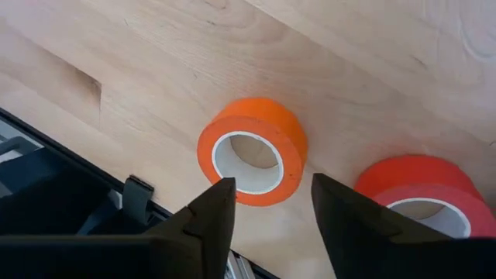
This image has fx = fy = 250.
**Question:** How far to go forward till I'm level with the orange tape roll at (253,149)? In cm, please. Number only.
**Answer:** 5.7

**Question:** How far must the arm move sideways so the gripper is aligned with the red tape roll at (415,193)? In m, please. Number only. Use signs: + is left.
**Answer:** -0.067

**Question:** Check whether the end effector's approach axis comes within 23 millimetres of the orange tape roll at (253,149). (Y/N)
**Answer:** Y

